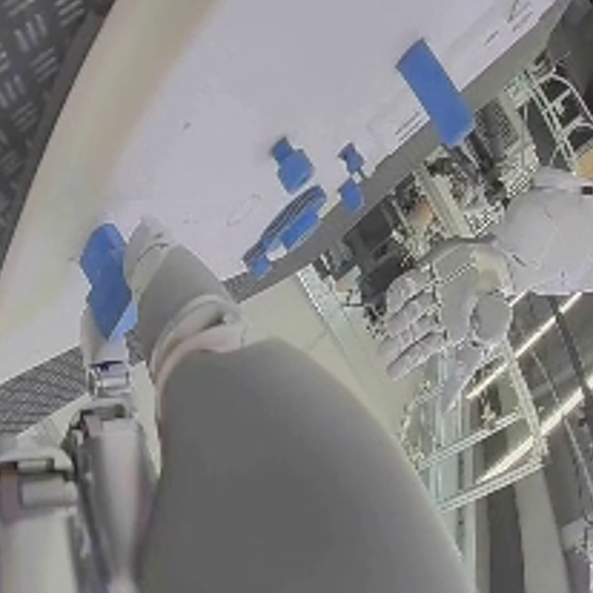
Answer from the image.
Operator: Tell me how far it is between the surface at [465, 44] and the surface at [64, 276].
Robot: 10.7 in
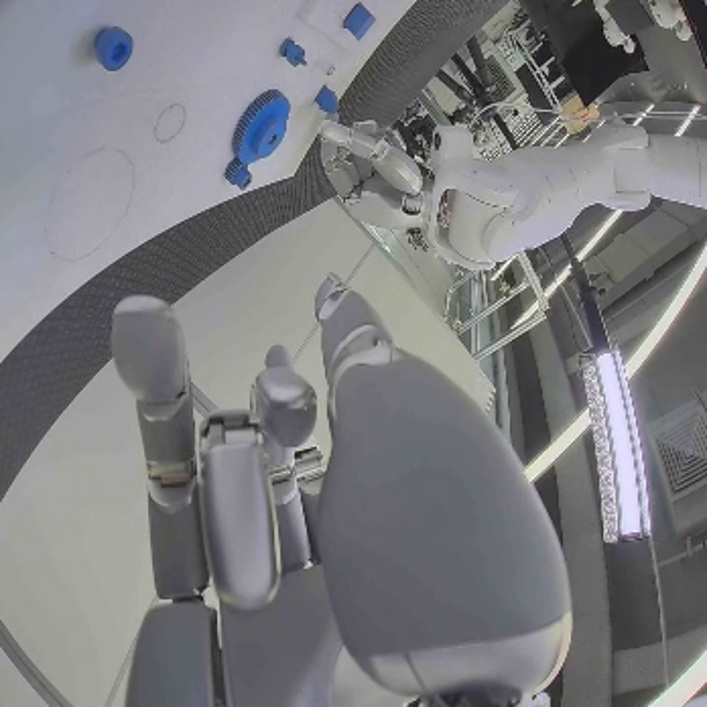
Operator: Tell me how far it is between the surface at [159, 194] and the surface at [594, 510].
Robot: 126.4 in
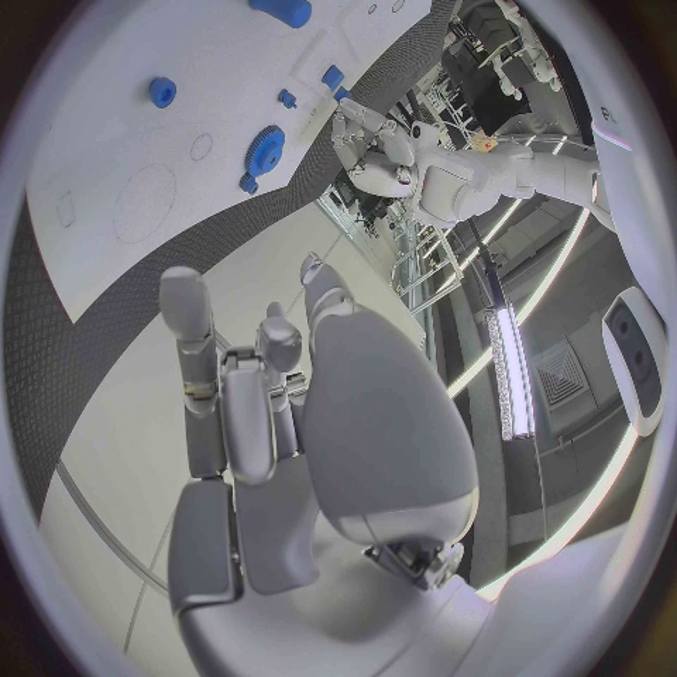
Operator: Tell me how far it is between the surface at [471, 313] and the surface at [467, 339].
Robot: 15.3 in
